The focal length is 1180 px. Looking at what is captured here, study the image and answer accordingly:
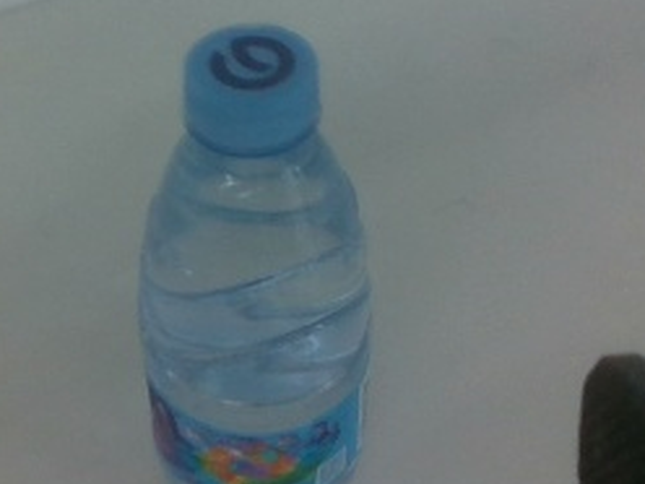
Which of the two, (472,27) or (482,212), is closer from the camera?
(482,212)

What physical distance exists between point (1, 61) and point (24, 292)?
15.2 centimetres

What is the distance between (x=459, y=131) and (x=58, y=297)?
183 millimetres

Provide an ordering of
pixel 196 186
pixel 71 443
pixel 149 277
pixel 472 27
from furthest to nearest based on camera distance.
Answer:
pixel 472 27 → pixel 71 443 → pixel 149 277 → pixel 196 186

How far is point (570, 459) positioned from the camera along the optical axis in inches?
15.54

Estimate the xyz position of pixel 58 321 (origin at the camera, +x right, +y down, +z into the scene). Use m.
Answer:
(-0.098, 0.030, 0.433)

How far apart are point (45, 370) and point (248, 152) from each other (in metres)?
0.176

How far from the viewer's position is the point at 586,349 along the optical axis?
42.6cm

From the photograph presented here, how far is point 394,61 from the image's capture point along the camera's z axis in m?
0.542

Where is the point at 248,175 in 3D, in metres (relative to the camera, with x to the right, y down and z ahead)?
(-0.018, -0.016, 0.282)

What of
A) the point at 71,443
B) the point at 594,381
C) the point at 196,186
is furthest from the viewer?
the point at 71,443

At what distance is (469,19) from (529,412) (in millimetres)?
225

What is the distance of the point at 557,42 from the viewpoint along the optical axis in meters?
0.549

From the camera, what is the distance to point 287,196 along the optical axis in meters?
0.289

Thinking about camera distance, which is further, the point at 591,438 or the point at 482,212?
the point at 482,212

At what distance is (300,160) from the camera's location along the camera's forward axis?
284 millimetres

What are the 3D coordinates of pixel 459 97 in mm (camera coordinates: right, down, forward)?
(60, -64, 523)

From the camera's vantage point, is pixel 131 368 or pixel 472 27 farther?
pixel 472 27

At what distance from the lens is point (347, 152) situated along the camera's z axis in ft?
1.633

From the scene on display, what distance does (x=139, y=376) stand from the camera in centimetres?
41.7

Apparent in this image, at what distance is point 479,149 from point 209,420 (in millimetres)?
208

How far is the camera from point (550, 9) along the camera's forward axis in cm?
56.7

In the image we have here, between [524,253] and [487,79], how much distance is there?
10.7cm
